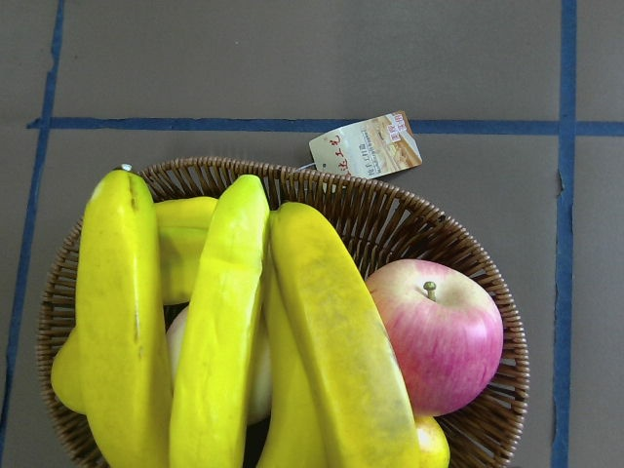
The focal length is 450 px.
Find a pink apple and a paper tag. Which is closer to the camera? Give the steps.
Pink apple: at (445, 331), depth ~ 21.9 cm
Paper tag: at (371, 148), depth ~ 31.7 cm
Depths: 21.9 < 31.7
Closer: pink apple
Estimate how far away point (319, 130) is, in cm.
33.4
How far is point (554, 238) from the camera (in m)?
0.30
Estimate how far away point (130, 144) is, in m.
0.36
